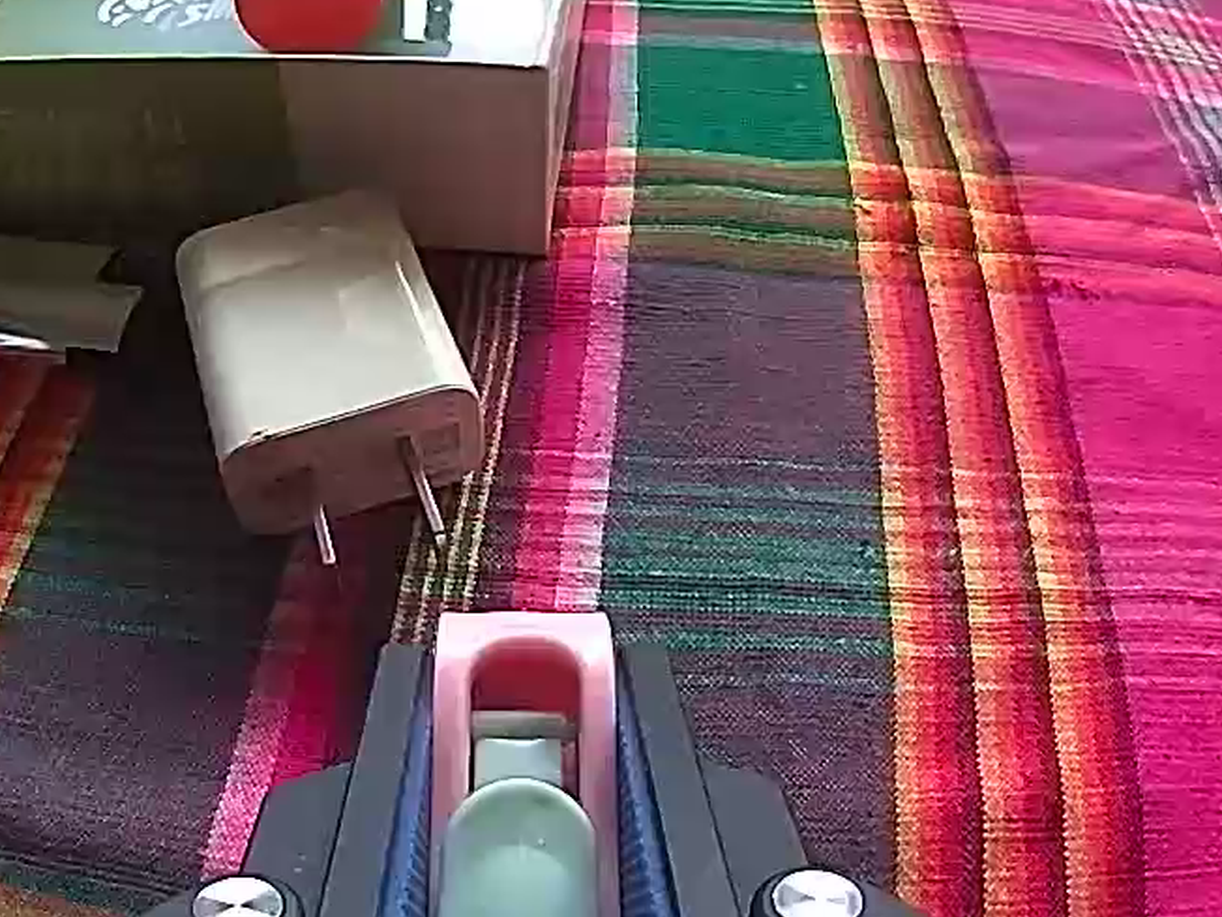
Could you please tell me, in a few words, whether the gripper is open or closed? Closed around an object.
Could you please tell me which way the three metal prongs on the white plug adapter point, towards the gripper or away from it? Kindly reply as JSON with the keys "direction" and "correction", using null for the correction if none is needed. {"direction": "towards the gripper", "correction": "The plug adapter has two visible prongs, not three."}
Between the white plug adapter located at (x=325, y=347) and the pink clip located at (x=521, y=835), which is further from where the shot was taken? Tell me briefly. The white plug adapter, I'd say.
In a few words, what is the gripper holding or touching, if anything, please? A pink and pale green object.
